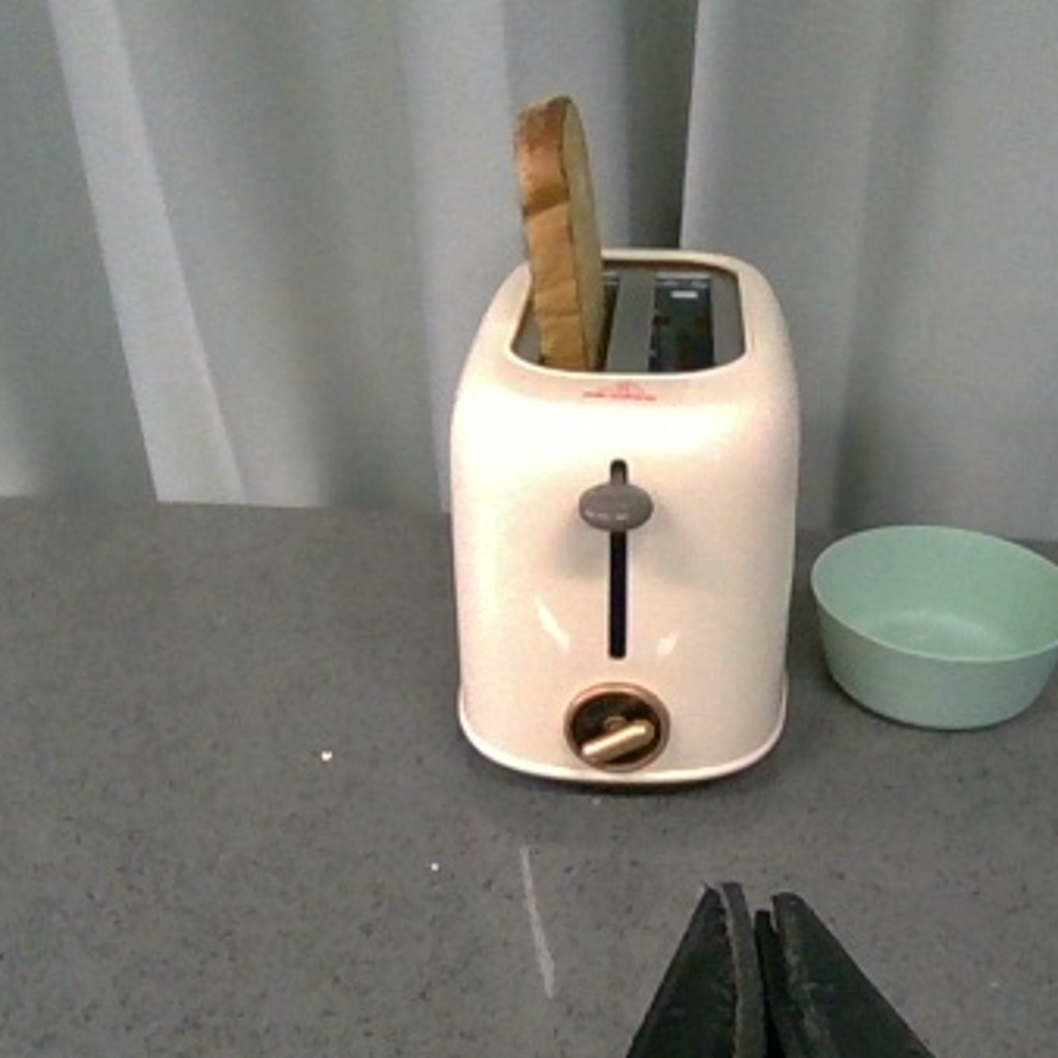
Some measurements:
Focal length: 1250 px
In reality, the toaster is 12.2 centimetres wide.
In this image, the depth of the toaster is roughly 40.8 centimetres.
